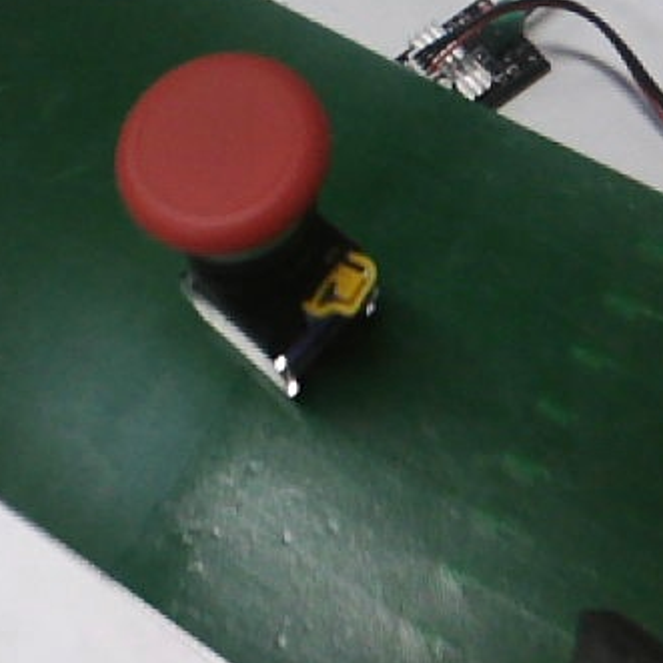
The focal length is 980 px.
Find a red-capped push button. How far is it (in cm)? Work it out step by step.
Position in the image: (223, 145)
Edge pixels: (126, 204), (321, 106)
Span in pixels = √((321 - 126)² + (204 - 106)²) = 218 px
Physical span ≈ 3.6 cm
Distance = focal length · physical span / span in pixels = 980 · 3.6 / 218 = 16.2 cm
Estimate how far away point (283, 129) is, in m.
0.163
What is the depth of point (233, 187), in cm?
16.2
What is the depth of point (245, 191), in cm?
16.1
